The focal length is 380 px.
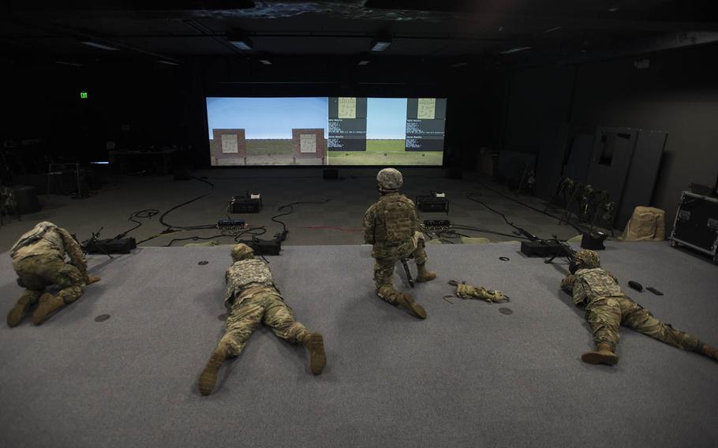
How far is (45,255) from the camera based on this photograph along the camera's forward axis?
3.28 metres

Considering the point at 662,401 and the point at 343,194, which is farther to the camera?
the point at 343,194

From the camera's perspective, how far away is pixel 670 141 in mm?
5746

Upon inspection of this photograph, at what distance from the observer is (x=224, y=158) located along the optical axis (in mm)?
11812

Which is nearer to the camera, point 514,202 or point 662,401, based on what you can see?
point 662,401

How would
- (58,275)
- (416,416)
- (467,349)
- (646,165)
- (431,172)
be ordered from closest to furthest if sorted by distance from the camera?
(416,416), (467,349), (58,275), (646,165), (431,172)

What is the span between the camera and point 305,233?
20.6 ft

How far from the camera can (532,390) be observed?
8.08 ft

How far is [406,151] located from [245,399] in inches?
415

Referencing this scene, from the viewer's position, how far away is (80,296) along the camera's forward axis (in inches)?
140

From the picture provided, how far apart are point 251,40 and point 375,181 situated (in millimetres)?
4542

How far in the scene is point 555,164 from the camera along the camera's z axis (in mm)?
8062

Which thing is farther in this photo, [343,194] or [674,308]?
[343,194]

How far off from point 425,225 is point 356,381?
4.03 metres

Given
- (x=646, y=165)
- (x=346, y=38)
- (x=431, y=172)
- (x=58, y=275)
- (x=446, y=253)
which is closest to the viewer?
(x=58, y=275)

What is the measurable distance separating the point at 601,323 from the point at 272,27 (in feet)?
22.0

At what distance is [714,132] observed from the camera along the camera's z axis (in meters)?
5.13

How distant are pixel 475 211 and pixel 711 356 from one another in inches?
199

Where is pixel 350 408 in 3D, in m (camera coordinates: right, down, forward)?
(-0.05, 1.12, 2.31)

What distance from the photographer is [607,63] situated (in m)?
6.90

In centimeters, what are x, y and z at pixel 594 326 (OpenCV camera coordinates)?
(183, 80, 296)

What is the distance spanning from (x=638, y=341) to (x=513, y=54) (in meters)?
8.18

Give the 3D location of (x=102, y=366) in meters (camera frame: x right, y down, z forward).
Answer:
(-1.78, 0.99, 2.64)
